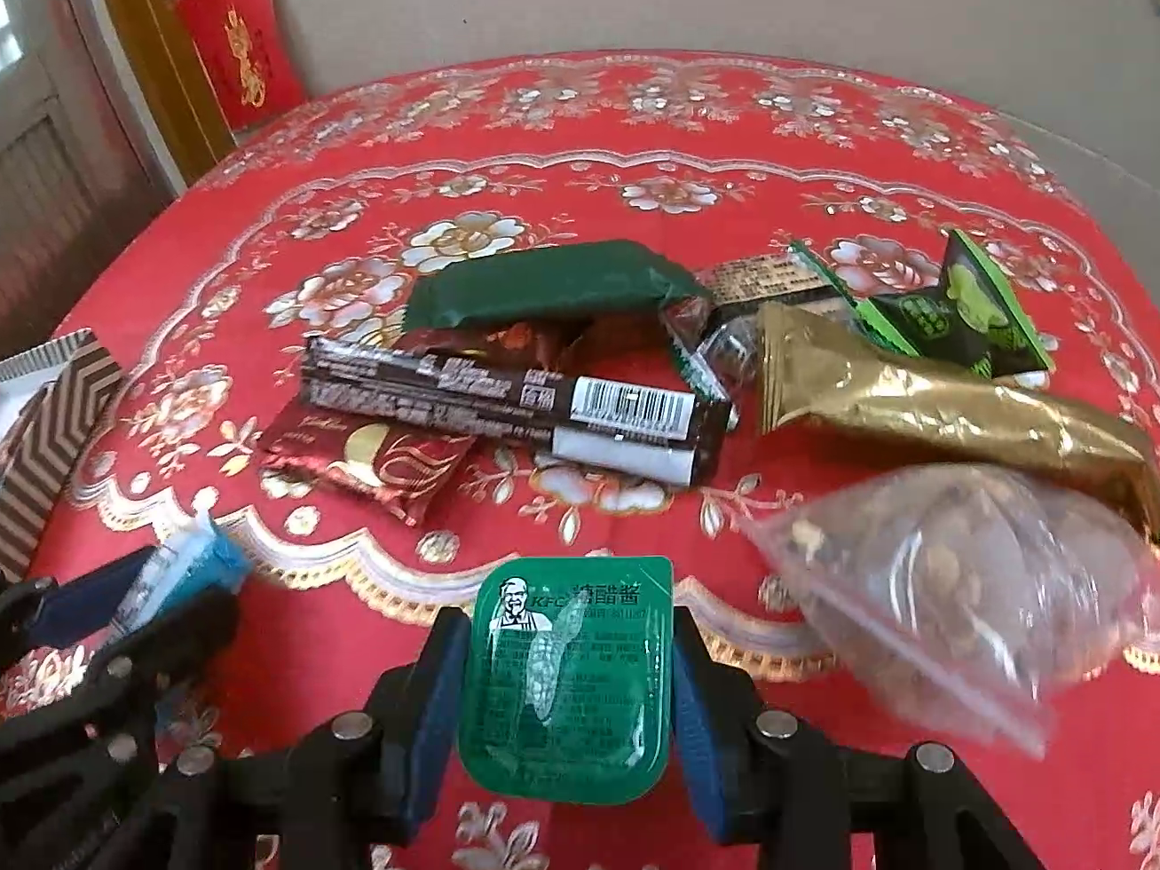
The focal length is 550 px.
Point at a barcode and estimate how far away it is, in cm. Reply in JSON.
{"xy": [659, 413], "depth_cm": 14.5}
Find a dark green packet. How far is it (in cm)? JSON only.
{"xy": [576, 280], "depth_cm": 16.5}
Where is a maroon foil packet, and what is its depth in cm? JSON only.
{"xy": [398, 465], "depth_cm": 15.8}
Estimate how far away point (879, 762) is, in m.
0.066
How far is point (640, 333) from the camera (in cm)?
18.5
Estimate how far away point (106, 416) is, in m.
0.222
